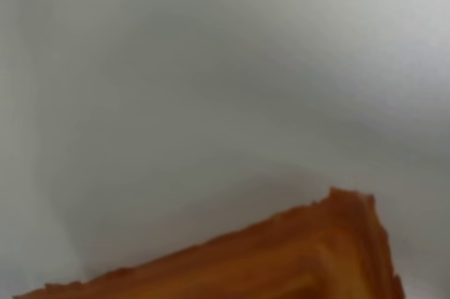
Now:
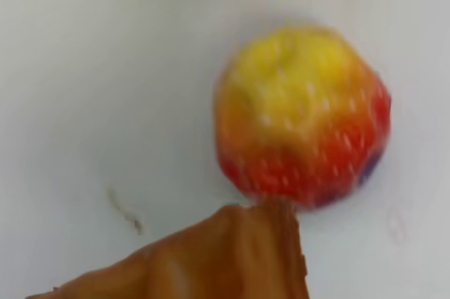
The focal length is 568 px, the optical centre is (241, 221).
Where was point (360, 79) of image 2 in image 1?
out of view
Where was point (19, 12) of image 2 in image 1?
out of view
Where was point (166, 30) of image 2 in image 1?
out of view
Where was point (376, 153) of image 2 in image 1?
out of view
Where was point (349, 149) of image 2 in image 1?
out of view
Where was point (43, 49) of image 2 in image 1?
out of view
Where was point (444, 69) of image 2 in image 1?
out of view
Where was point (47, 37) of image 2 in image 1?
out of view
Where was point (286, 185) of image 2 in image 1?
out of view
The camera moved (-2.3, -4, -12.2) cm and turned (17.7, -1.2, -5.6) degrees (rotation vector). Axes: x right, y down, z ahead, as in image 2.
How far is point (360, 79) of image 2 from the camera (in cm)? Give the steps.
Same point in image 1: out of view, so can't triangulate
Depth by eye ≈ 16.5 cm
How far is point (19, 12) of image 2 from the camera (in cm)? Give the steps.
Same point in image 1: out of view, so can't triangulate
Depth by eye ≈ 25.4 cm
